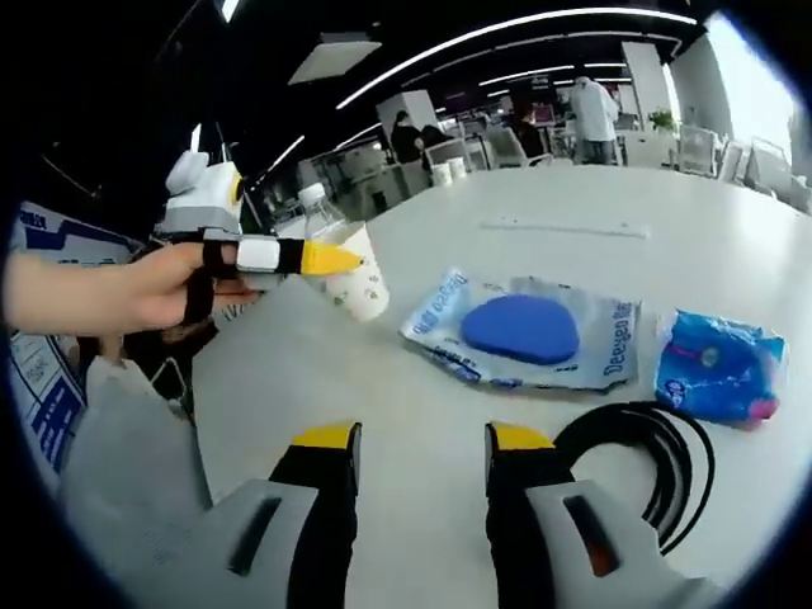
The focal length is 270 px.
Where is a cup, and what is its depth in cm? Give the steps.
Location: (359, 291)
Edge pixels: (316, 286), (377, 266)
Size in pixels = √((377 − 316)² + (286 − 266)²) = 64 px
Real size ≈ 5.9 cm
Distance = focal length × real size ÷ size in pixels = 270 × 5.9 ÷ 64 = 24.9 cm
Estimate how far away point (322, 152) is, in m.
4.648
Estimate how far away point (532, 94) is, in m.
2.140
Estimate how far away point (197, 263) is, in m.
0.153
